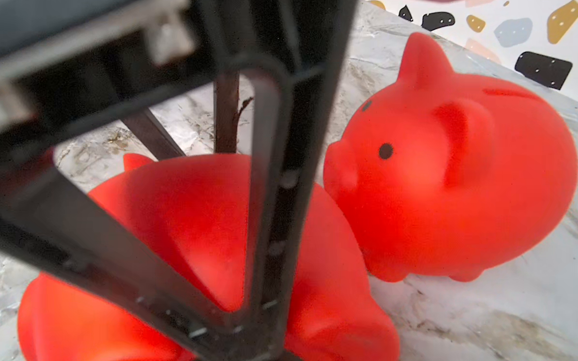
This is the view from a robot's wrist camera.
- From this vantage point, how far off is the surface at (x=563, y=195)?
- ~6.6 in
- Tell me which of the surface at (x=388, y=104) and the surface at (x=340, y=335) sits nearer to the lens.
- the surface at (x=340, y=335)
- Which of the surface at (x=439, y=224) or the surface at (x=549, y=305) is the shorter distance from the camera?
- the surface at (x=439, y=224)
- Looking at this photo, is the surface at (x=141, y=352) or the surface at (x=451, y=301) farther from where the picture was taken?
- the surface at (x=451, y=301)
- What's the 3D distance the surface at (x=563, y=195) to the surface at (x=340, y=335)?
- ~5.5 in
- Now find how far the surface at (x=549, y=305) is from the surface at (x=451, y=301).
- ~2.5 in
